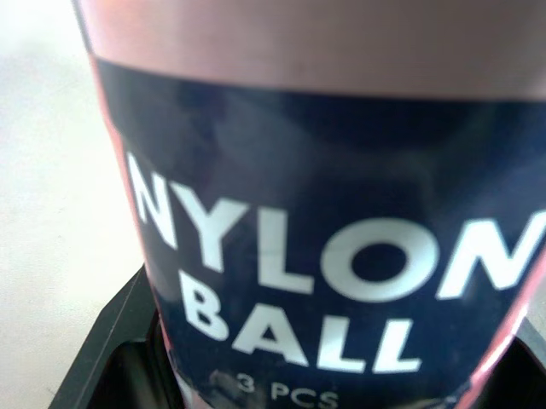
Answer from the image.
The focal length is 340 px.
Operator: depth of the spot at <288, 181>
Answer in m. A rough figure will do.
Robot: 0.04 m.
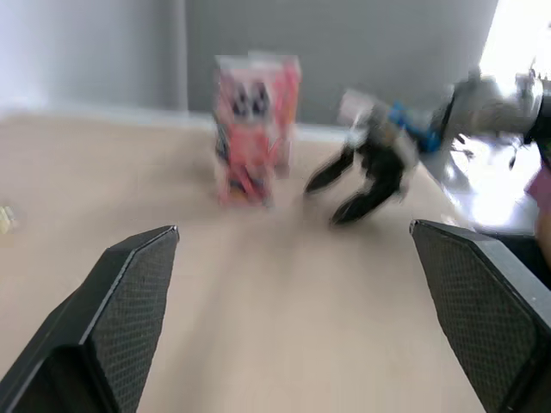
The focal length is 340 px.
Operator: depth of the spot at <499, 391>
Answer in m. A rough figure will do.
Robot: 0.06 m.
